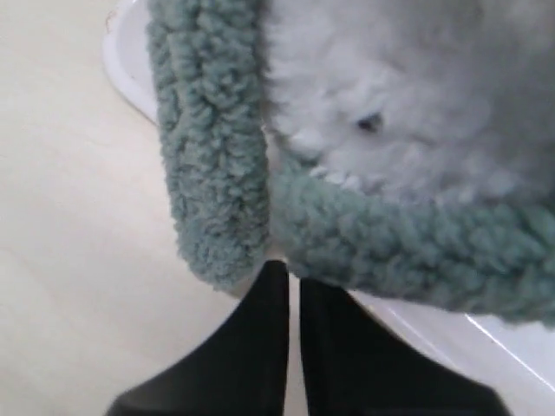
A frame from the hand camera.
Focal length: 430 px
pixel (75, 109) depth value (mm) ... 182
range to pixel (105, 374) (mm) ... 158
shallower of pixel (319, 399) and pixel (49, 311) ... pixel (319, 399)
